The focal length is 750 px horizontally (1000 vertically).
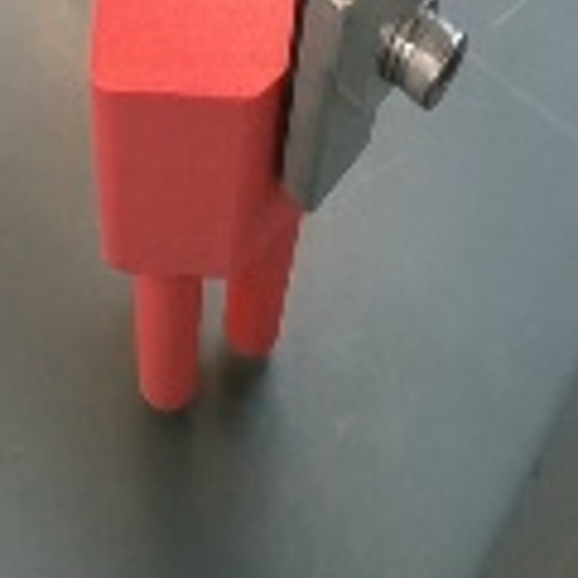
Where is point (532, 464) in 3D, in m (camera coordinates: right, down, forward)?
(0.064, 0.035, 0.220)

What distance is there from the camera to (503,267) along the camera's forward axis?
0.243 metres

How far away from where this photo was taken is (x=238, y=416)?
0.697 ft

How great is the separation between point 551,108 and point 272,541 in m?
0.151

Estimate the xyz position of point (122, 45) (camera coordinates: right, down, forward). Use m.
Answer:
(-0.027, -0.030, 0.120)

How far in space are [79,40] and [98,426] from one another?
11.0 cm

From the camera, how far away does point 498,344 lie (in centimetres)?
23.3

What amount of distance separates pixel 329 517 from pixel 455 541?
0.106 feet

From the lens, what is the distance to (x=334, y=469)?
0.692 ft

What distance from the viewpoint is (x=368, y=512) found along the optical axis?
0.208m

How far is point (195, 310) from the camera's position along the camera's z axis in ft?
0.576

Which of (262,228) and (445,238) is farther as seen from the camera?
(445,238)

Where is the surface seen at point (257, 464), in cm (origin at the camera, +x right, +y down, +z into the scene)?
(-0.9, 3.5, 20.8)

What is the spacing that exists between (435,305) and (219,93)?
0.131m

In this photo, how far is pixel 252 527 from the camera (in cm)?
20.2

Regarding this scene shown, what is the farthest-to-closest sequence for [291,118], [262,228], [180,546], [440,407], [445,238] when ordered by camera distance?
[445,238]
[440,407]
[180,546]
[262,228]
[291,118]

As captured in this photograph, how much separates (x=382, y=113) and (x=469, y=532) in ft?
0.348

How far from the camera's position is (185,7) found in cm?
12.5

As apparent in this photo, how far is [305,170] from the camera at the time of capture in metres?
0.131

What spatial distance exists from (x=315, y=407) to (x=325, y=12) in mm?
120

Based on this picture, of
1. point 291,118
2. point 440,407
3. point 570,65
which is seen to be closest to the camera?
point 291,118

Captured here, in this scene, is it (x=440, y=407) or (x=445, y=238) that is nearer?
(x=440, y=407)

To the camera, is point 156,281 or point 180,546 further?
point 180,546
